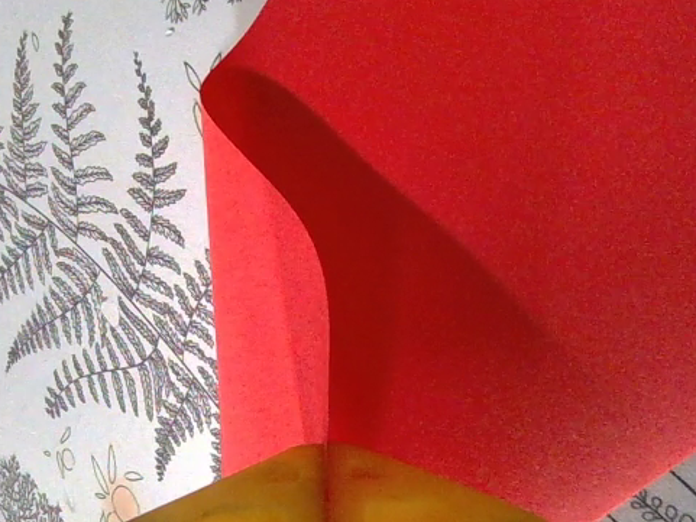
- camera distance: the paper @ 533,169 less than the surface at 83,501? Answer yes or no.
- Yes.
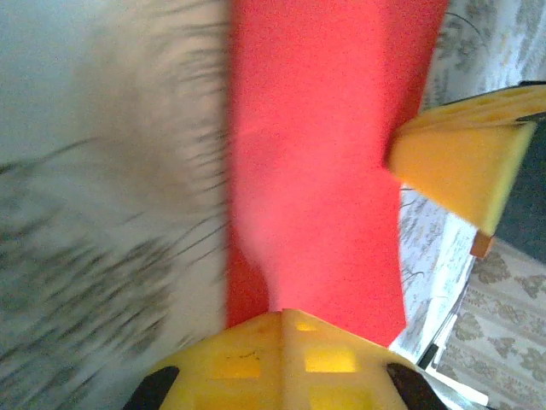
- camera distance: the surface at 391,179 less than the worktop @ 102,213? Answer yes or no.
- No.
